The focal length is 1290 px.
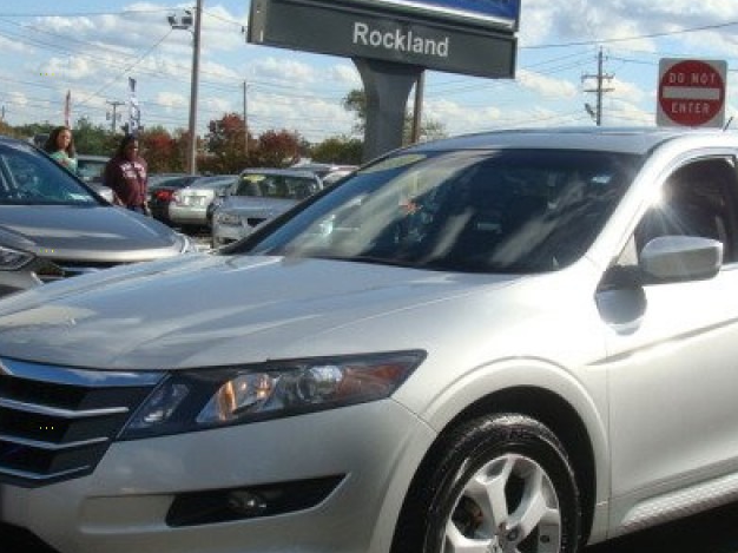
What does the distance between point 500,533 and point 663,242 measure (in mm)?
1135

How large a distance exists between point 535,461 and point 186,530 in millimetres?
1090

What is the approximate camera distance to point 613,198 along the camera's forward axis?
4.41 metres

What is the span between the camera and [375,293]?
386cm

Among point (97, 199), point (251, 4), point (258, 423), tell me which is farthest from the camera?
point (251, 4)

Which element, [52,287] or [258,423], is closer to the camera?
[258,423]

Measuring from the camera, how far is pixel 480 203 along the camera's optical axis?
4.58m

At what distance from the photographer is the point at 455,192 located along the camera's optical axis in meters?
4.70

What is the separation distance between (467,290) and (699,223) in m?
1.33

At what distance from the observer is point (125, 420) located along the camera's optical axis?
336 centimetres

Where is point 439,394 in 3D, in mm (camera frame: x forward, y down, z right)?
(3493, 320, 191)

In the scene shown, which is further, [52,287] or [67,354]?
[52,287]

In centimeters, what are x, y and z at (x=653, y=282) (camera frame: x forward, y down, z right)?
(428, 2, 95)

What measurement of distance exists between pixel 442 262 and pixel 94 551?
60.8 inches

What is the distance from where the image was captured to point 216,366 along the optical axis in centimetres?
337

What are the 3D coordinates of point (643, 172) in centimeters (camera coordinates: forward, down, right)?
(454, -37, 97)

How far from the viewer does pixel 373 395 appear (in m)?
3.41

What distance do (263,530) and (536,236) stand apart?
1535 millimetres

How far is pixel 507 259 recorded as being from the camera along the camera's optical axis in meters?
4.22

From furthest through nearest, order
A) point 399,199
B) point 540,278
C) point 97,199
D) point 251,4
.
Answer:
point 251,4
point 97,199
point 399,199
point 540,278

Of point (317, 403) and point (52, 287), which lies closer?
point (317, 403)

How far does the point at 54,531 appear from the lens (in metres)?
3.36

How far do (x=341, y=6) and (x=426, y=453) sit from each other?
14160mm
